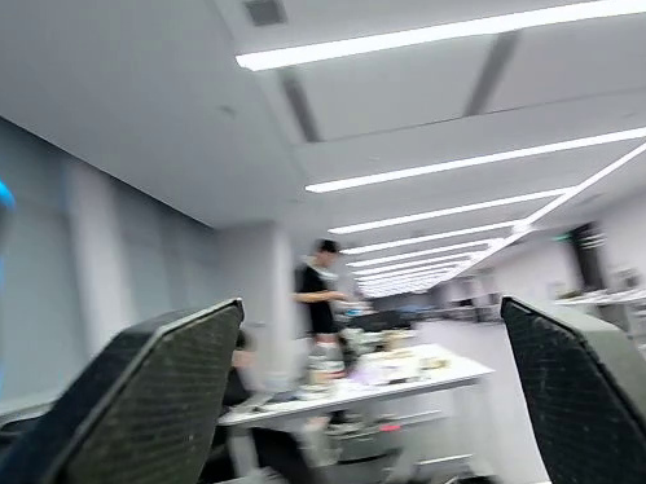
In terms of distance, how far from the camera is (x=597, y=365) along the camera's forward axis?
56mm

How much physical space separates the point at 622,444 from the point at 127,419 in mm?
73

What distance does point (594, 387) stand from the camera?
55 millimetres

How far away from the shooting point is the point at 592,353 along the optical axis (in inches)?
2.26

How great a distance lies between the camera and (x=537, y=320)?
74mm

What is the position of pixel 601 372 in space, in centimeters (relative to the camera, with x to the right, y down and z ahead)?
(4.3, 2.0, 5.5)

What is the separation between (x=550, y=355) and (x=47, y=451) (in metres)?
0.080

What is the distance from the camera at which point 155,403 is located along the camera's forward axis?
0.066 m

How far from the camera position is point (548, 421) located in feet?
0.228

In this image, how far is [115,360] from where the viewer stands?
65 mm

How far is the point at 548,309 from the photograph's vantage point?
74 millimetres

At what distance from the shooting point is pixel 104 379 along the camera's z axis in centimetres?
6.2

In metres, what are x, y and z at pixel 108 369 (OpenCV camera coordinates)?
(-0.034, 0.020, 0.064)

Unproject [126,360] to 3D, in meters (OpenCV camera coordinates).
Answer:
(-0.031, 0.019, 0.065)

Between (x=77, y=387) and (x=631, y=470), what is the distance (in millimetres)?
82
